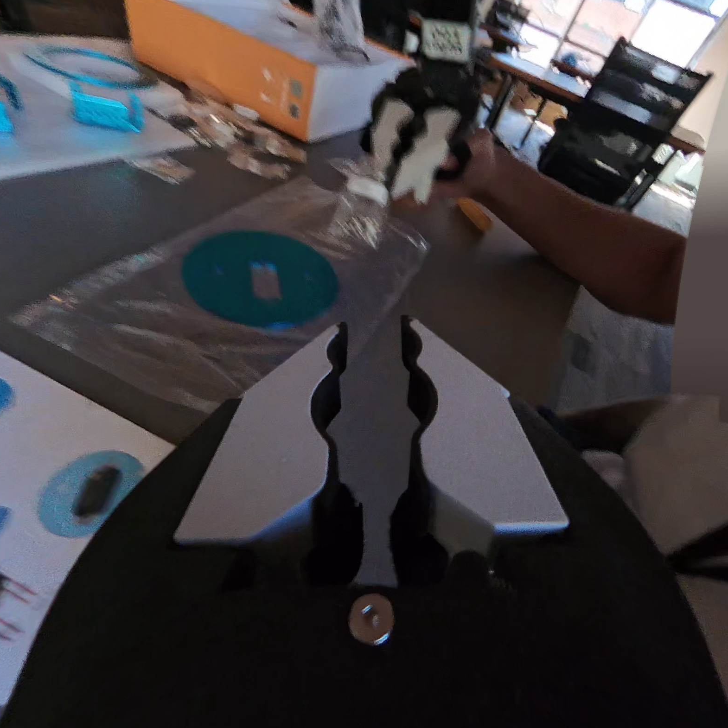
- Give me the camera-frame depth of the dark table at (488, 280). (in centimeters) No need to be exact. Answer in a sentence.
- The distance from the camera to the dark table at (488, 280) is 39 centimeters.
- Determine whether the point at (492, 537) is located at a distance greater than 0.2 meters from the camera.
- no
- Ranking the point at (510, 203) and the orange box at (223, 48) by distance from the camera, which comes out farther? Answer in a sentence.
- Between the point at (510, 203) and the orange box at (223, 48), the greater distance from the camera belongs to the orange box at (223, 48).
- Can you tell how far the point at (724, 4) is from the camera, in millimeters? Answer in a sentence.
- The point at (724, 4) is at a depth of 3903 millimeters.
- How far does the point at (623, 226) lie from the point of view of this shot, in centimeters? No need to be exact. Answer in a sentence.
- In camera coordinates, the point at (623, 226) has a depth of 39 centimeters.
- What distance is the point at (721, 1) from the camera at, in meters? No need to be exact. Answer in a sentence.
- The point at (721, 1) has a depth from the camera of 3.90 meters.
